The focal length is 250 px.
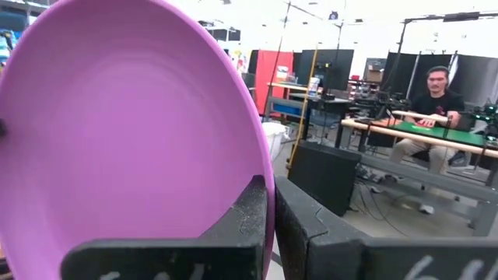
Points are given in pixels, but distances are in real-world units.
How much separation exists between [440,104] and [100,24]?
338.3cm

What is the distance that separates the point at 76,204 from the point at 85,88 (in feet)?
0.243

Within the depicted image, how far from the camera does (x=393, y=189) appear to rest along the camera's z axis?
2.550 m

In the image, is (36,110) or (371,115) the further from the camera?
(371,115)

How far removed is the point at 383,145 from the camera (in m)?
2.616

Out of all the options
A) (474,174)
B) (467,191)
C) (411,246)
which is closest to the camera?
(411,246)

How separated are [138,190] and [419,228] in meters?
2.714

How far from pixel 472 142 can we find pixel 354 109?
1087 millimetres

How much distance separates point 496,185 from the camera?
189.7 cm

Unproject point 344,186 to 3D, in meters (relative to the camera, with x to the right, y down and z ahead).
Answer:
(0.876, 0.409, 2.257)

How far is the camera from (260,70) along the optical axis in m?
5.437

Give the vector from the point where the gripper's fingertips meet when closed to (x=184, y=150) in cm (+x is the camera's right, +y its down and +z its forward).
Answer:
(-4.6, -1.3, 3.4)

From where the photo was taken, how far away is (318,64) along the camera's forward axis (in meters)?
2.709

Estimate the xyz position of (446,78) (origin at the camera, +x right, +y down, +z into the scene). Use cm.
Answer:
(212.3, -65.5, 267.2)

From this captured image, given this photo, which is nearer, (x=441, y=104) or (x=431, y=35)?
(x=441, y=104)

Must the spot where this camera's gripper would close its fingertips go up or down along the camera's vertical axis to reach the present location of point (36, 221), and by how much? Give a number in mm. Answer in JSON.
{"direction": "down", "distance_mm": 33}

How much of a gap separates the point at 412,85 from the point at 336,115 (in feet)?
7.031

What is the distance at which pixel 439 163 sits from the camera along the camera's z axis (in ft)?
7.853

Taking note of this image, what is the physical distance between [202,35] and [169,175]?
80mm

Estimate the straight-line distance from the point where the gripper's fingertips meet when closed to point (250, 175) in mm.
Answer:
15

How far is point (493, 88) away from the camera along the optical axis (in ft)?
11.011

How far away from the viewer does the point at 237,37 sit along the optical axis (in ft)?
17.152

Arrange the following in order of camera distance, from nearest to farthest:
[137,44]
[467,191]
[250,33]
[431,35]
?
[137,44] < [467,191] < [431,35] < [250,33]

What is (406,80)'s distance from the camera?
4.128 meters

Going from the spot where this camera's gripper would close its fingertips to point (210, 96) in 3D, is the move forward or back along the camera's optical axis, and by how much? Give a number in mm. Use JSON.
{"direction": "forward", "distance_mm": 19}

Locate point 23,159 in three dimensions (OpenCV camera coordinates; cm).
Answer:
(-14.3, 1.2, 16.0)
